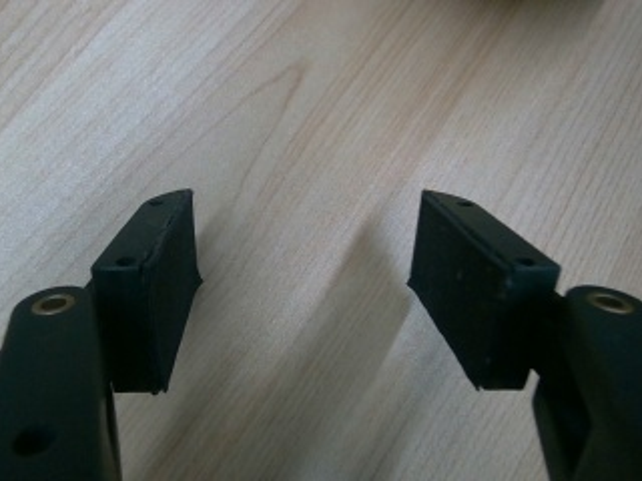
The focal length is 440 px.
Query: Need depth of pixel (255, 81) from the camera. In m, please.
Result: 0.131 m.
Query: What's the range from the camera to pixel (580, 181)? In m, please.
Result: 0.145 m.
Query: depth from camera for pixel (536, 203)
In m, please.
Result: 0.141 m.
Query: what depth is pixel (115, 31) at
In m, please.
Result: 0.125 m.
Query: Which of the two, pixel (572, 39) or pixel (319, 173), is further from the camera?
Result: Pixel (572, 39).
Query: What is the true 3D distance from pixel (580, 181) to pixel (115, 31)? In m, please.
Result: 0.151 m.
